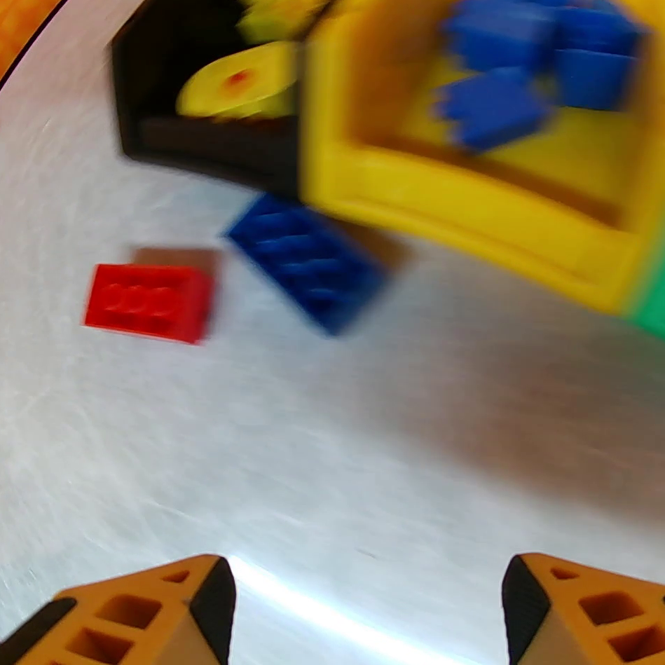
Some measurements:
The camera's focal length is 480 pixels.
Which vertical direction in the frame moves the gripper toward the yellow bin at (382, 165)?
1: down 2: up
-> 2
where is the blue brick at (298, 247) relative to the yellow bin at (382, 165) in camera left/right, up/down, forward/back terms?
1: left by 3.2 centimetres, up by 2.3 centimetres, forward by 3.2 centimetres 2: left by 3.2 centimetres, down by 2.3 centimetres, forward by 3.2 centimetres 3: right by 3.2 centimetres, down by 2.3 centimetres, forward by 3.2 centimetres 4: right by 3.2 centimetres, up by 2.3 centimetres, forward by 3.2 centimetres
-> 2
